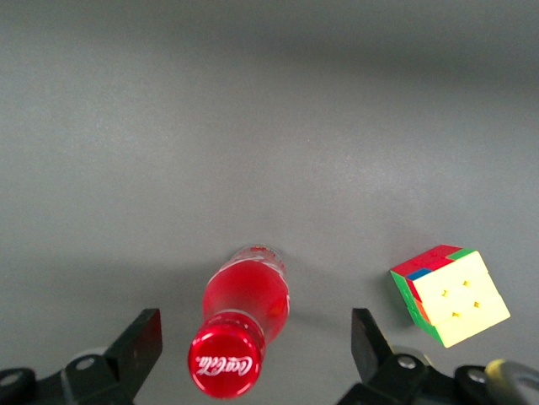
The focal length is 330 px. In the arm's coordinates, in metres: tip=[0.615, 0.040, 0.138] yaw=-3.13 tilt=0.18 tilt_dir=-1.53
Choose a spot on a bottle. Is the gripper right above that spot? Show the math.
Bottle: pixel (239, 320)
Spot straight below the gripper: (253, 314)
Error right in the picture ~ -0.003 m
Error up in the picture ~ 0.006 m
Picture right, in the arm's axes = (cos(yaw), sin(yaw)) = (cos(-3.13), sin(-3.13)) = (-1.000, -0.012)
Picture up, in the arm's axes = (-sin(yaw), cos(yaw)) = (0.012, -1.000)
Move = error right * picture right + error up * picture up = -0.003 * (-1.000, -0.012) + 0.006 * (0.012, -1.000) = (0.003, -0.006) m
Target = tip + move = (0.615, 0.040) + (0.003, -0.006) = (0.618, 0.034) m
Distance to move = sqrt(0.003**2 + (-0.006)**2) = 0.007 m
Lined up (within 0.02 m)? 0.007 < 0.02, so yes
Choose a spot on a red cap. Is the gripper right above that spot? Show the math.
Red cap: pixel (221, 365)
Spot straight below the gripper: (253, 314)
Error right in the picture ~ -0.008 m
Error up in the picture ~ -0.007 m
Picture right, in the arm's axes = (cos(yaw), sin(yaw)) = (cos(-3.13), sin(-3.13)) = (-1.000, -0.012)
Picture up, in the arm's axes = (-sin(yaw), cos(yaw)) = (0.012, -1.000)
Move = error right * picture right + error up * picture up = -0.008 * (-1.000, -0.012) + (-0.007) * (0.012, -1.000) = (0.008, 0.007) m
Target = tip + move = (0.615, 0.040) + (0.008, 0.007) = (0.623, 0.047) m
Distance to move = sqrt(0.008**2 + 0.007**2) = 0.011 m
Lined up (within 0.02 m)? 0.011 < 0.02, so yes
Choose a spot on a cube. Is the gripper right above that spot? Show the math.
Cube: pixel (451, 294)
Spot straight below the gripper: (253, 314)
Error right in the picture ~ 0.144 m
Error up in the picture ~ -0.015 m (measured in the arm's xy plane; from this camera angle, the point appears above the landing spot)
Picture right, in the arm's axes = (cos(yaw), sin(yaw)) = (cos(-3.13), sin(-3.13)) = (-1.000, -0.012)
Picture up, in the arm's axes = (-sin(yaw), cos(yaw)) = (0.012, -1.000)
Move = error right * picture right + error up * picture up = 0.144 * (-1.000, -0.012) + (-0.015) * (0.012, -1.000) = (-0.144, 0.013) m
Target = tip + move = (0.615, 0.040) + (-0.144, 0.013) = (0.471, 0.053) m
Distance to move = sqrt((-0.144)**2 + 0.013**2) = 0.145 m
Lined up (within 0.02 m)? 0.145 >= 0.02, so no
